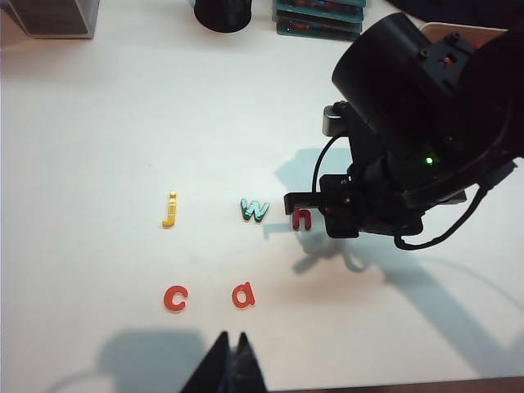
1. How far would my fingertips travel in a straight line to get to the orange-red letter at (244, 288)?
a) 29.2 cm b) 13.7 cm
a) 29.2 cm
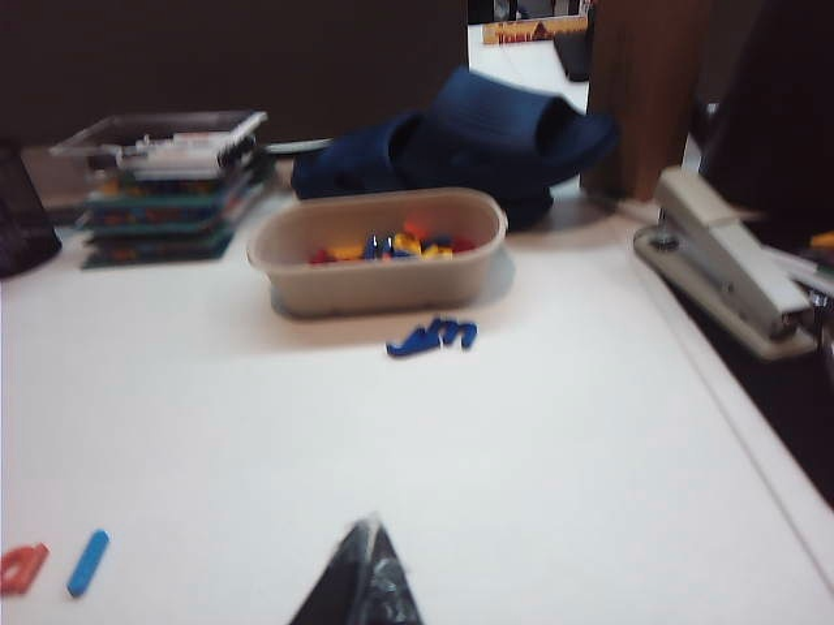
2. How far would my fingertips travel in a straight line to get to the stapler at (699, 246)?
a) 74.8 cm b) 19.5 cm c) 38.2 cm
c) 38.2 cm
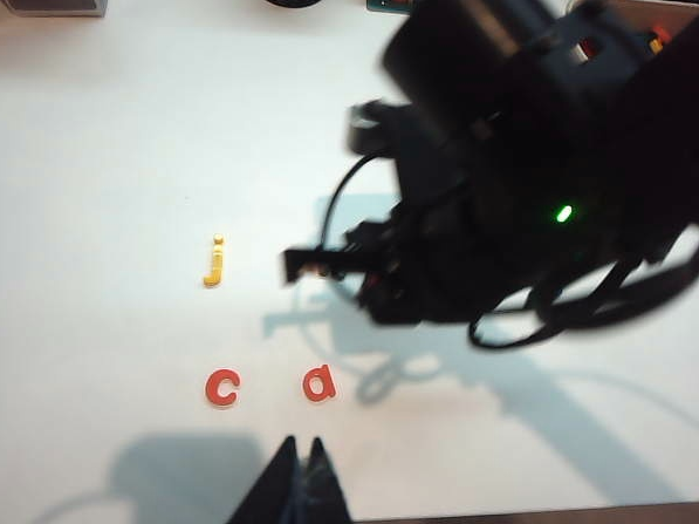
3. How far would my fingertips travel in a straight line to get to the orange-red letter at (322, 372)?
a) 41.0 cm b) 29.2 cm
b) 29.2 cm
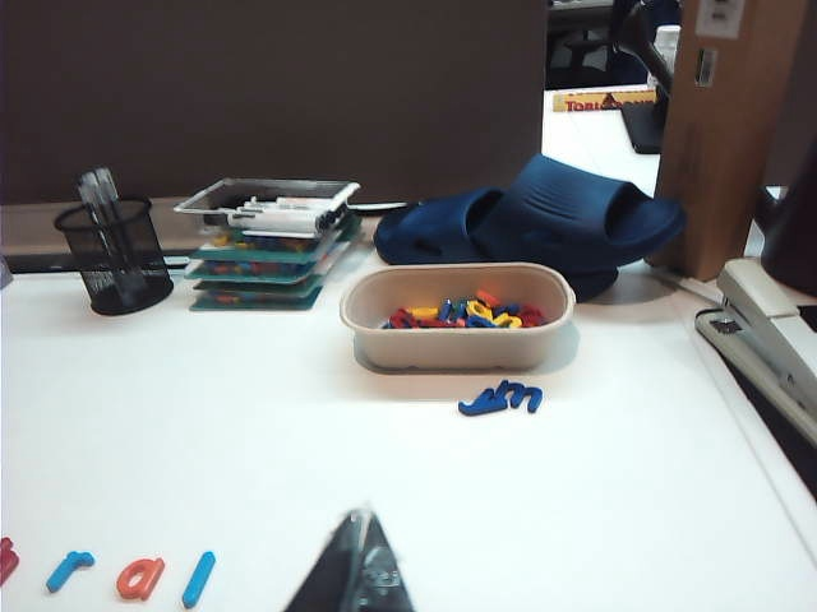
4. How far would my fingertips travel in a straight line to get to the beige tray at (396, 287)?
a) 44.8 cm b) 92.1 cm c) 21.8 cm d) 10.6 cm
a) 44.8 cm
